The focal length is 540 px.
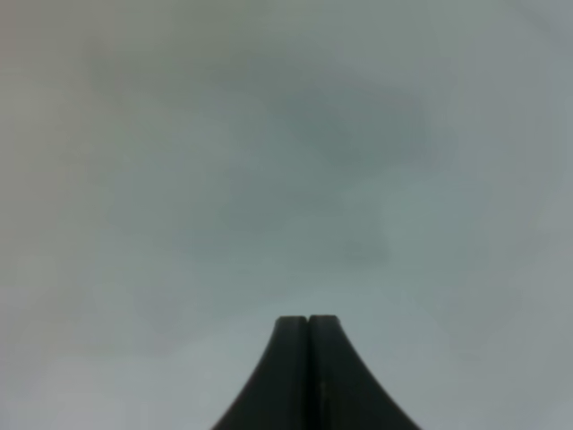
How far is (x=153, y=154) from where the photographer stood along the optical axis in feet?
0.625

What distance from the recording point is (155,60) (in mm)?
194

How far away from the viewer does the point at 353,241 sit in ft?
0.637

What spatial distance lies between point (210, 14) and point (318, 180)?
7.2 cm

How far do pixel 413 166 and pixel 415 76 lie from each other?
0.113 ft

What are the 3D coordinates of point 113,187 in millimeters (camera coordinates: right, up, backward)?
(-59, 11, -188)

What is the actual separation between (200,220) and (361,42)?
9.0cm

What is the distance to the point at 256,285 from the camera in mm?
189

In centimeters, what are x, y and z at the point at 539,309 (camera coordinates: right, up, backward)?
(9.3, -3.3, -19.8)

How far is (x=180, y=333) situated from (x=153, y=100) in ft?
0.270

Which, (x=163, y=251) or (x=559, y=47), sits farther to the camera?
(x=559, y=47)

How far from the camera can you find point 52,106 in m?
0.189

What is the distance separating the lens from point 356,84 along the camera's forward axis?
201 mm

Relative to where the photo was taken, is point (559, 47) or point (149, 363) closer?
point (149, 363)

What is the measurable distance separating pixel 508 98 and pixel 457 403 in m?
0.115

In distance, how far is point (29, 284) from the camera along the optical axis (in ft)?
0.595

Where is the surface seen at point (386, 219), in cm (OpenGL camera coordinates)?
(3.7, -0.1, -19.7)

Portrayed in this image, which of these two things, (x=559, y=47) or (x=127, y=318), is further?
(x=559, y=47)

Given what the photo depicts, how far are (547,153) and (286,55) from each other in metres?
0.105

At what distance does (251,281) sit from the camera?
189 mm

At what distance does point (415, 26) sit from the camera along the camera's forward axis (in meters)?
0.207
